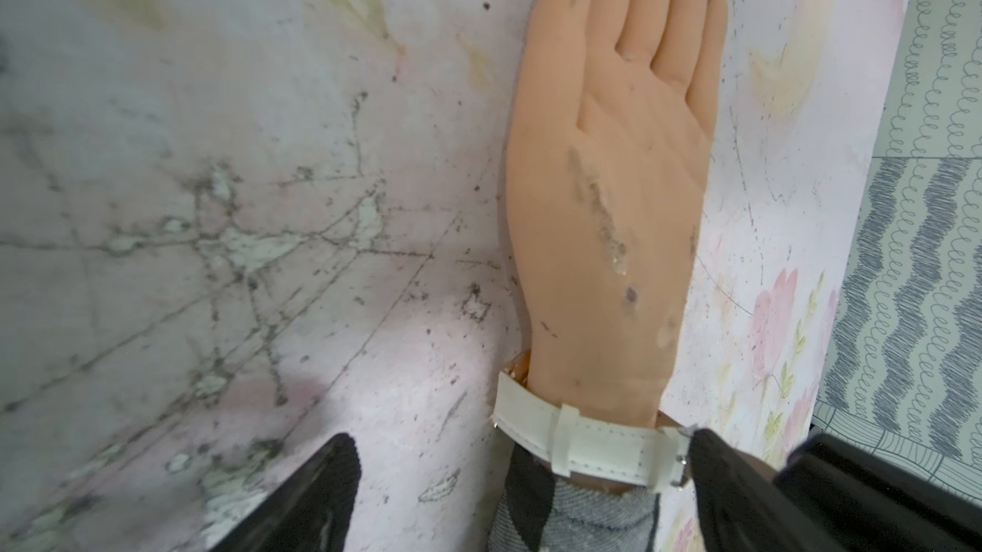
From the tips of the fingers, how far forward along the approach axis is the white-strapped watch at (621, 453) (inches)? Just the number. -> 0.4
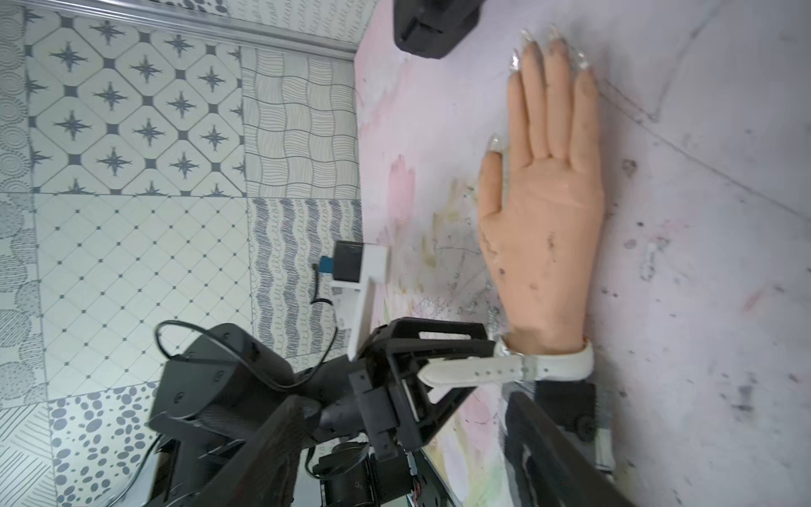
From the tips of the fingers, how far forward along the approach axis is the white-strapped watch at (511, 366) (inches)? Just the number. -> 2.3
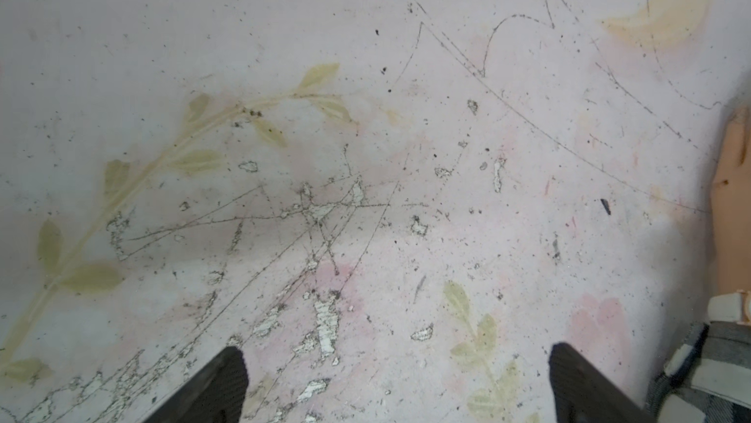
From the tips of the fingers, how far forward along the approach axis is the white-strapped watch at (750, 309) (inches)? Just the number. -> 3.4
